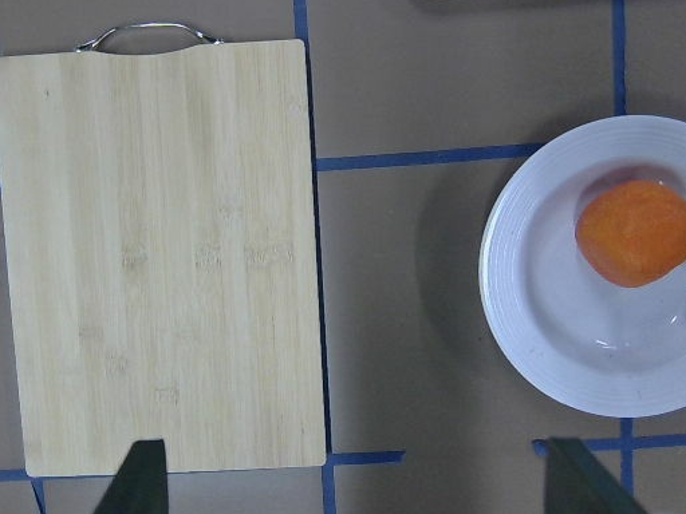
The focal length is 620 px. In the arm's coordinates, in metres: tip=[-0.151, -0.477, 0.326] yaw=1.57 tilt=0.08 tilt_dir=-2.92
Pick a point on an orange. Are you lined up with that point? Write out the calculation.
Orange: at (637, 230)
Going straight down, the gripper lands at: (329, 289)
Error right in the picture ≈ 0.205 m
Error up in the picture ≈ 0.043 m
Picture right, in the arm's axes = (cos(yaw), sin(yaw)) = (cos(1.57), sin(1.57)) = (0.001, 1.000)
Picture up, in the arm's axes = (-sin(yaw), cos(yaw)) = (-1.000, 0.001)
Move = error right × picture right + error up × picture up = 0.205 × (0.001, 1.000) + 0.043 × (-1.000, 0.001) = (-0.043, 0.205) m
New position = tip + move = (-0.151, -0.477) + (-0.043, 0.205) = (-0.194, -0.272) m
Distance to move = √((-0.043)² + 0.205²) = 0.209 m
Lined up (within 0.02 m)? 0.209 ≥ 0.02, so no
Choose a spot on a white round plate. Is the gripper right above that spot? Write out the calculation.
White round plate: at (610, 350)
Going straight down, the gripper lands at: (329, 289)
Error right in the picture ≈ 0.214 m
Error up in the picture ≈ -0.051 m
Picture right, in the arm's axes = (cos(yaw), sin(yaw)) = (cos(1.57), sin(1.57)) = (0.001, 1.000)
Picture up, in the arm's axes = (-sin(yaw), cos(yaw)) = (-1.000, 0.001)
Move = error right × picture right + error up × picture up = 0.214 × (0.001, 1.000) + (-0.051) × (-1.000, 0.001) = (0.051, 0.214) m
New position = tip + move = (-0.151, -0.477) + (0.051, 0.214) = (-0.100, -0.263) m
Distance to move = √(0.051² + 0.214²) = 0.220 m
Lined up (within 0.02 m)? 0.220 ≥ 0.02, so no
